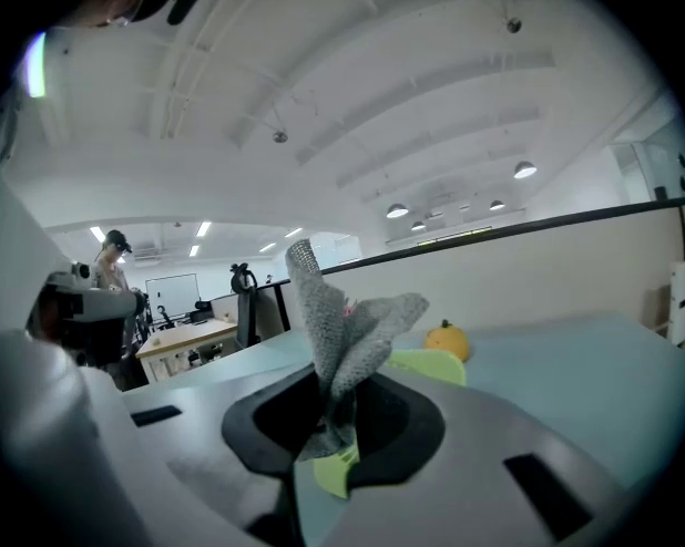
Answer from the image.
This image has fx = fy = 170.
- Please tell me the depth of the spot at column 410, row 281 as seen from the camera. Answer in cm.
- approximately 47.5 centimetres
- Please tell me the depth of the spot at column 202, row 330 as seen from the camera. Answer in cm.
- approximately 111.1 centimetres
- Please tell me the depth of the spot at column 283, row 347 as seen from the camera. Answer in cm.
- approximately 58.4 centimetres
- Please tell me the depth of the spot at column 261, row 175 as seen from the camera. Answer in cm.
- approximately 269.2 centimetres
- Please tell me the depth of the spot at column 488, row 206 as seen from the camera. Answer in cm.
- approximately 428.7 centimetres
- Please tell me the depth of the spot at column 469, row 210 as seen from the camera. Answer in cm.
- approximately 468.3 centimetres
